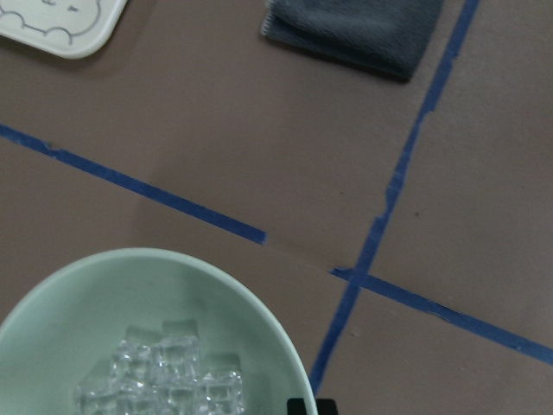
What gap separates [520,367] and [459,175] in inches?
5.26

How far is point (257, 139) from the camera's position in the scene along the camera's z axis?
0.304 meters

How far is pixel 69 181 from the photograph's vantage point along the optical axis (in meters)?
0.320

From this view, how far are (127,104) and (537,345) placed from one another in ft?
1.135

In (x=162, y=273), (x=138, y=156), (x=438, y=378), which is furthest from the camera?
(x=138, y=156)

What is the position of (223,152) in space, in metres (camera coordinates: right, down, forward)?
(-0.042, -0.041, 0.306)

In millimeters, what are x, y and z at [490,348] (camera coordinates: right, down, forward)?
(141, 95, 265)

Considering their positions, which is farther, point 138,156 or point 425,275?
point 138,156

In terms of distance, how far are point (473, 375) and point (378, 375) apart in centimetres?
6.2

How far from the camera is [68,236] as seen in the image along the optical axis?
0.313 meters

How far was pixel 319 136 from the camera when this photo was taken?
0.979ft

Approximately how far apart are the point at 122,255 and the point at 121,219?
135mm

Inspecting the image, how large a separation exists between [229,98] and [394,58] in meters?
0.126

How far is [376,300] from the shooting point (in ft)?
0.911

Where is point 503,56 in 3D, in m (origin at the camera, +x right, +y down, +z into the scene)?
(0.165, -0.109, 0.291)

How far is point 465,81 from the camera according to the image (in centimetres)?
29.1

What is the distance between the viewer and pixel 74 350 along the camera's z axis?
192mm

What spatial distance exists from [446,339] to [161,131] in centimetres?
25.8

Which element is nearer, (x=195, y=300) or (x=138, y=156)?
(x=195, y=300)

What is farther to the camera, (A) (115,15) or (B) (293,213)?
(A) (115,15)

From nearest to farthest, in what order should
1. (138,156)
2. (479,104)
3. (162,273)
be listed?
(162,273), (479,104), (138,156)

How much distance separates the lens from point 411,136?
29.0cm

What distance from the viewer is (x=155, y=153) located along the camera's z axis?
0.314m
